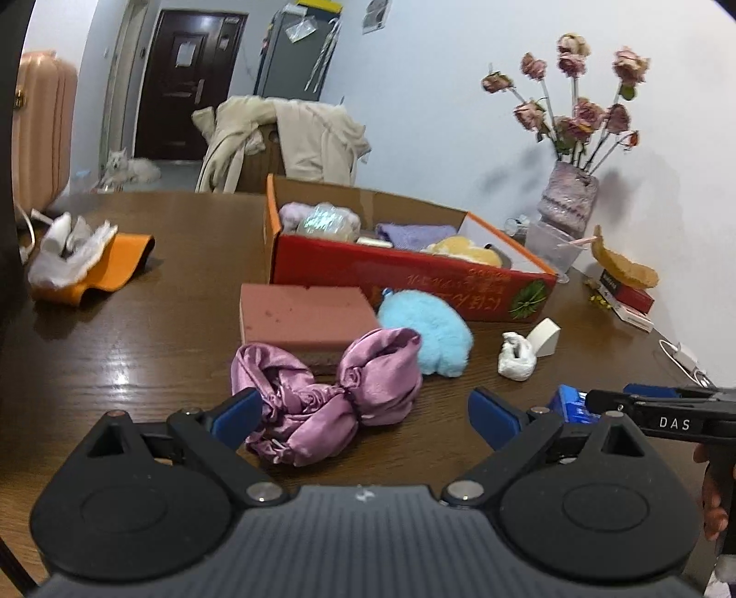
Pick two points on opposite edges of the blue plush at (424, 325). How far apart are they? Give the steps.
Real size ~ 8.5 cm
Edges: (396, 292), (463, 370)
Size in pixels = sqrt((463 - 396)**2 + (370 - 292)**2) = 103 px
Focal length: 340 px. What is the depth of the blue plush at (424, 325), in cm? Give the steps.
Depth = focal length * real size / size in pixels = 340 * 8.5 / 103 = 28.1 cm
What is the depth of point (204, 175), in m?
0.91
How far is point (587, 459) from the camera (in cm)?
6.1
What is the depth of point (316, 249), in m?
0.26
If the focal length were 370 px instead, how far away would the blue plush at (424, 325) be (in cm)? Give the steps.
Depth = focal length * real size / size in pixels = 370 * 8.5 / 103 = 30.5 cm
